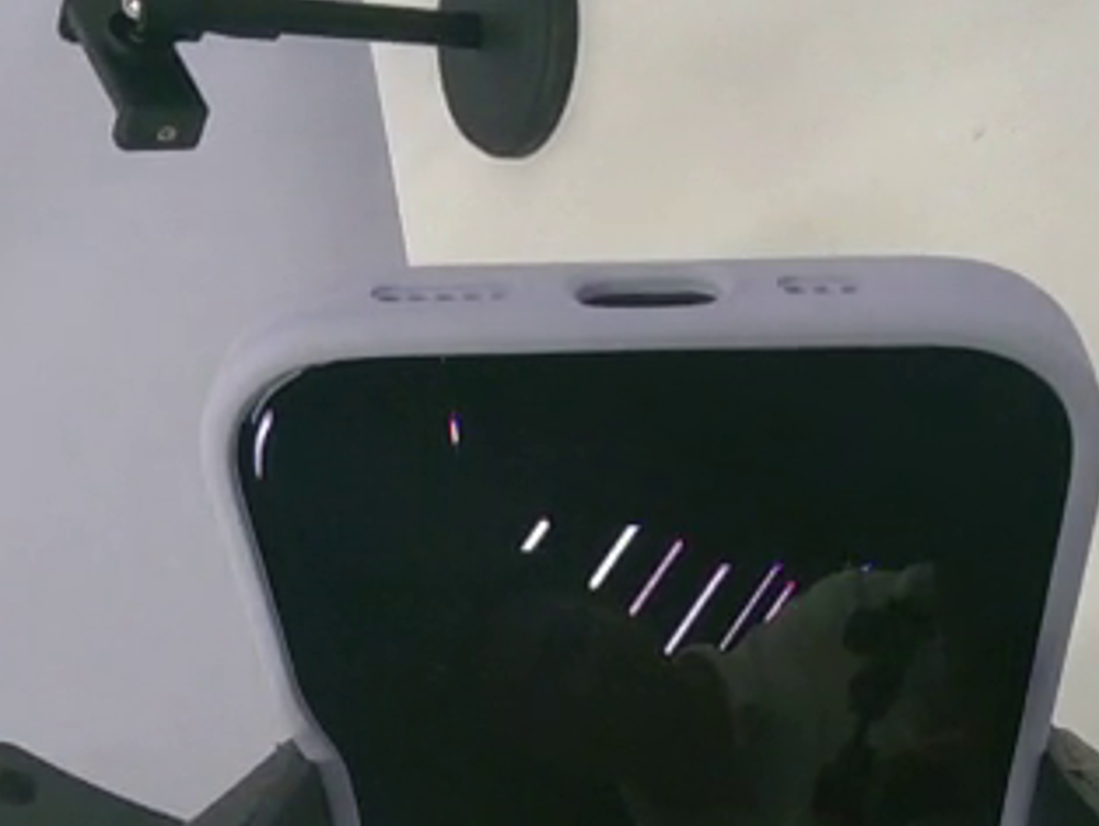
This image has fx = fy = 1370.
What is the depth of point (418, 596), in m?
0.121
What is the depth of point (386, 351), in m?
0.107
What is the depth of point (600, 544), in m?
0.119
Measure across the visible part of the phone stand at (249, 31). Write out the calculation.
Physical size ≈ 21.4 cm
Edges: (61, 31), (579, 31)
Size in the image = 579 - 61 = 518 px
